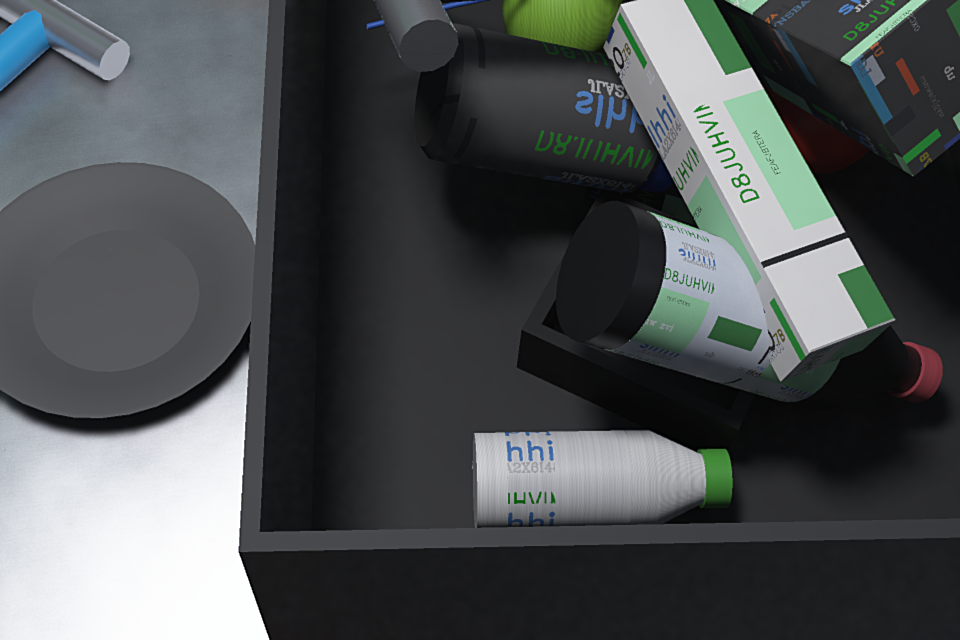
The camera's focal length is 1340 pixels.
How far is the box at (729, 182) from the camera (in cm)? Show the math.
True size ~ 5.8 cm
Edges: (687, 205), (796, 147)
Size in pixels = sqrt((796 - 687)**2 + (205 - 147)**2) = 123 px
Distance from the camera = focal length * true size / size in pixels = 1340 * 5.8 / 123 = 63.2 cm
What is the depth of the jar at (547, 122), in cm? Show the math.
True size ~ 7.0 cm
Edges: (538, 177), (560, 45)
Size in pixels = sqrt((560 - 538)**2 + (177 - 45)**2) = 134 px
Distance from the camera = focal length * true size / size in pixels = 1340 * 7.0 / 134 = 70.0 cm
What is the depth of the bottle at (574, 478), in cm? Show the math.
True size ~ 13.1 cm
Edges: (473, 480), (731, 475)
Size in pixels = sqrt((731 - 473)**2 + (480 - 475)**2) = 258 px
Distance from the camera = focal length * true size / size in pixels = 1340 * 13.1 / 258 = 68.0 cm
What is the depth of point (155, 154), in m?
0.808
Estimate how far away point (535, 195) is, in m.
0.800
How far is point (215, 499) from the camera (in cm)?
70.1
